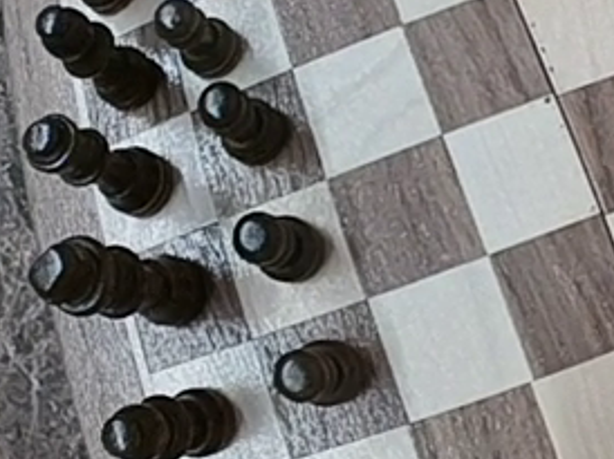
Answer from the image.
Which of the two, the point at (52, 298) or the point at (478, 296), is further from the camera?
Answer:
the point at (478, 296)
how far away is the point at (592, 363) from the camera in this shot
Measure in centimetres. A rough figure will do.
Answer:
approx. 16 cm
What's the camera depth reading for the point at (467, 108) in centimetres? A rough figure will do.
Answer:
approx. 18 cm
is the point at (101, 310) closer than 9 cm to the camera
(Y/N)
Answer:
N
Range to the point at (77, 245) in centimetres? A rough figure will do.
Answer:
approx. 15 cm
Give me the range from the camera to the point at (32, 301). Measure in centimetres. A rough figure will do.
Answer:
approx. 23 cm
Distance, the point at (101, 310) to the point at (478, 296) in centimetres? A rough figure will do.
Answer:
approx. 8 cm
